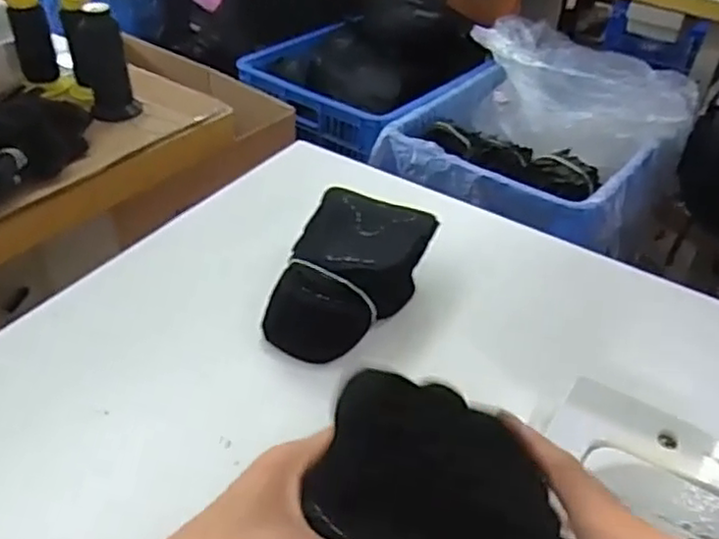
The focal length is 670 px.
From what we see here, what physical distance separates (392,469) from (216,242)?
33.8 centimetres

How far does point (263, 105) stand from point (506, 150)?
47.1cm

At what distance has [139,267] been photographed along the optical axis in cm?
58.0

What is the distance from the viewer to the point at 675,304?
0.656m

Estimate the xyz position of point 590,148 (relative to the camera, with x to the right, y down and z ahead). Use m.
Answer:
(0.438, -0.229, 1.278)

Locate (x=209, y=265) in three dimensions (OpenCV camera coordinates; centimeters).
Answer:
(-13.1, -0.3, 58.4)

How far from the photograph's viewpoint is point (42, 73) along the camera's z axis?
2.737 ft

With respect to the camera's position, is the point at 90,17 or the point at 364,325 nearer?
the point at 364,325

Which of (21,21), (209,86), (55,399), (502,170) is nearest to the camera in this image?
(55,399)

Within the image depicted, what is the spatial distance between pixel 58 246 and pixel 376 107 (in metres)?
0.776

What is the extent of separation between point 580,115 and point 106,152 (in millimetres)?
897

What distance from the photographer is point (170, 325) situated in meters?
0.549

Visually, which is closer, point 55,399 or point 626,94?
point 55,399

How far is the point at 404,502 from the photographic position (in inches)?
12.40

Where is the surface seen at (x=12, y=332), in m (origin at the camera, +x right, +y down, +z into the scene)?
(-0.275, 0.050, 0.526)

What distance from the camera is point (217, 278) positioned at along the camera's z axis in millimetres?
578

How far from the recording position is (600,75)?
1467 mm

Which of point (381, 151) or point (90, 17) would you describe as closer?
point (90, 17)

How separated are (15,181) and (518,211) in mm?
767

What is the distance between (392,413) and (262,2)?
1489mm

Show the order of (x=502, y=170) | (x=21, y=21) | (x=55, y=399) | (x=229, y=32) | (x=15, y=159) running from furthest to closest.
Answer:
(x=229, y=32), (x=502, y=170), (x=21, y=21), (x=15, y=159), (x=55, y=399)

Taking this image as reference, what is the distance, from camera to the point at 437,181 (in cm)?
116.5

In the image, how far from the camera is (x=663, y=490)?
438 millimetres
